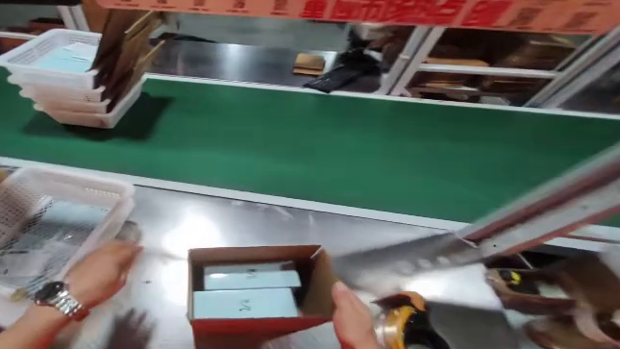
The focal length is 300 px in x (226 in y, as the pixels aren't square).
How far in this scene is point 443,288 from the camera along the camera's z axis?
0.889m

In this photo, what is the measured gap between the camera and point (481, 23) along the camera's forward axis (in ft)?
1.460

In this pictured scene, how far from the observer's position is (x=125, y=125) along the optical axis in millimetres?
1092

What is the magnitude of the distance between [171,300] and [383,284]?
0.522m

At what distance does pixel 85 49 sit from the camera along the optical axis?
91.3 cm

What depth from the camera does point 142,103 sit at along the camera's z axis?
1.123m

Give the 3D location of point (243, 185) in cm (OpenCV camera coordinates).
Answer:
(-27.6, 6.1, 124.2)

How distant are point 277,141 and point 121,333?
3.427 feet

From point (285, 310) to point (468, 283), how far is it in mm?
558

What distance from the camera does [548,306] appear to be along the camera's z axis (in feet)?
3.160

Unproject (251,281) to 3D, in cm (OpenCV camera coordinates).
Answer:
(-11.1, 26.8, 56.1)

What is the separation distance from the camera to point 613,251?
0.946m

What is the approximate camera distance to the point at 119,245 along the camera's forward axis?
1.385 ft

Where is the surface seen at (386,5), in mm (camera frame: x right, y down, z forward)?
(77, -258, 409)

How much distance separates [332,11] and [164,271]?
27.85 inches

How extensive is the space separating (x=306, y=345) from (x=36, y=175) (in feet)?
2.665

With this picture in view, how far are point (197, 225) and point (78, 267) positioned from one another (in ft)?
1.725

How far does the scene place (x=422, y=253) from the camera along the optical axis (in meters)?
0.980
